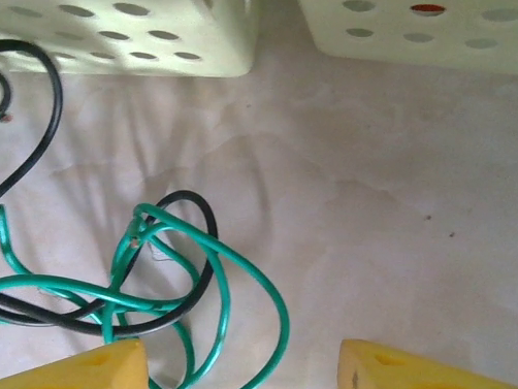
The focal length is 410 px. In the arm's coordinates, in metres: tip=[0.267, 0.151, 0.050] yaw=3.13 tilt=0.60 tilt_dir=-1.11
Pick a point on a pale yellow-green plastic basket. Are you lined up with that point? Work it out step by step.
Pale yellow-green plastic basket: at (110, 13)
Where the gripper would land if lowered vertically: (277, 326)
Gap right in the image ≈ -0.027 m
Gap up in the image ≈ 0.080 m
Image right, in the arm's axes = (cos(yaw), sin(yaw)) = (cos(3.13), sin(3.13)) = (-1.000, 0.012)
Image up, in the arm's axes = (-sin(yaw), cos(yaw)) = (-0.012, -1.000)
Move = gap right · image right + gap up · image up = -0.027 · (-1.000, 0.012) + 0.080 · (-0.012, -1.000) = (0.026, -0.080) m
New position = tip + move = (0.267, 0.151) + (0.026, -0.080) = (0.293, 0.071) m
Length of the move = √(0.026² + (-0.080)²) = 0.084 m
Lined up (within 0.02 m)? 0.084 ≥ 0.02, so no
